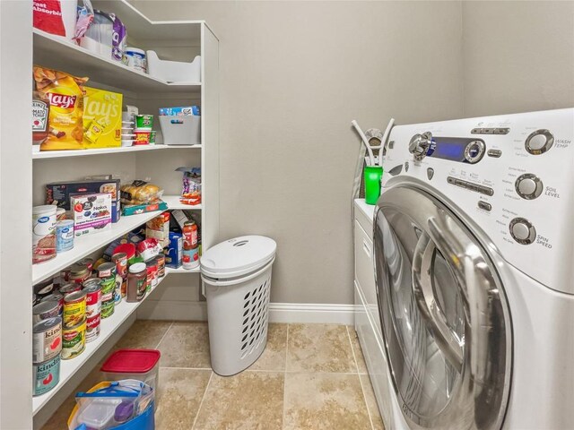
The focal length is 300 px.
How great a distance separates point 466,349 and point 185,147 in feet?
5.03

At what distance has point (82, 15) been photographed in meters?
1.08

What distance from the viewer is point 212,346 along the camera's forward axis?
148cm

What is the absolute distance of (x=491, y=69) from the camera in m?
1.57

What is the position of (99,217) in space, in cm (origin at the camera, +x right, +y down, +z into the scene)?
(-78, 1, 125)

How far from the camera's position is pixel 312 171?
180cm

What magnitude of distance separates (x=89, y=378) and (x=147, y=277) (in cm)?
56

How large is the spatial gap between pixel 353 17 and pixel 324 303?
1.71m

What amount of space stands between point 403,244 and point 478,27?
4.93 feet

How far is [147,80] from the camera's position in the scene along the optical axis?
149 centimetres

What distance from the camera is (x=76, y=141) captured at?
41.6 inches

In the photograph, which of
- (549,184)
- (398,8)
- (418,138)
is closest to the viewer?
(549,184)

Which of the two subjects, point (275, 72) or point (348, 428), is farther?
point (275, 72)

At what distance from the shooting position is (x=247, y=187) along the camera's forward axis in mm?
1828

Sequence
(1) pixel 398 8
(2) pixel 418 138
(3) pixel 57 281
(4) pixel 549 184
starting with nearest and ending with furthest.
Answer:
(4) pixel 549 184, (2) pixel 418 138, (3) pixel 57 281, (1) pixel 398 8

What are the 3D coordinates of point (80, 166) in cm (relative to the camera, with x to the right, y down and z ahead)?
(-95, -23, 138)

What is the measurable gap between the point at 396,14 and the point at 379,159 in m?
0.85

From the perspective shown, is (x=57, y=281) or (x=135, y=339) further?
(x=135, y=339)

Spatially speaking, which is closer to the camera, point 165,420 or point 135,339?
point 165,420

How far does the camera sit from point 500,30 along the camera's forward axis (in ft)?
4.95

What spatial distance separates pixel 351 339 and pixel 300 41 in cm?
176

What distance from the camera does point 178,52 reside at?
5.84ft

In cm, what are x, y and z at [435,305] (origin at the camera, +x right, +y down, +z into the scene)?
(38, 23, 77)
